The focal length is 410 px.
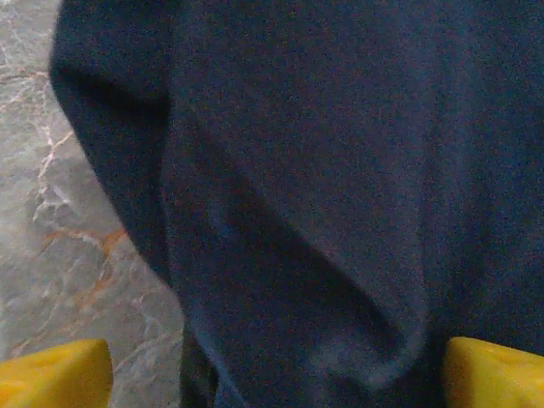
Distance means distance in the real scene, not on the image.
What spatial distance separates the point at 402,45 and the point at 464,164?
35mm

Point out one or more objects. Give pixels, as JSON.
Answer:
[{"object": "bunched navy t-shirt", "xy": [354, 168]}]

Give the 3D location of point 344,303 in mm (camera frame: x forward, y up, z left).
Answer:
(87, -22, -16)

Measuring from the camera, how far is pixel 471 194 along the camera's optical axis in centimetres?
10.7

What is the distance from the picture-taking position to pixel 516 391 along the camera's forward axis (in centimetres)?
6.6

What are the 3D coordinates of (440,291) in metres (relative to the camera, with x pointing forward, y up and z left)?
(0.101, -0.022, -0.043)

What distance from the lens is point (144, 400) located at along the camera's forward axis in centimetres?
12.3

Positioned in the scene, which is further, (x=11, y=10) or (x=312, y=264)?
(x=11, y=10)

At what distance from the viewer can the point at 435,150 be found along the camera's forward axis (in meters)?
0.103

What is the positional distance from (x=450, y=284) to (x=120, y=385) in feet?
0.324

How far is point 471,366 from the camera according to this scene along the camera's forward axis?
80 millimetres

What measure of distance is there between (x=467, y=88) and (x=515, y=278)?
5.3 cm

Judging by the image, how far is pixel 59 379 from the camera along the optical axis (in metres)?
0.073

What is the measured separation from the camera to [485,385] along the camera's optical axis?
0.249 feet

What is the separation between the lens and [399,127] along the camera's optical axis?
9.7 centimetres

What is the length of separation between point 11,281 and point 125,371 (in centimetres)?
4.1
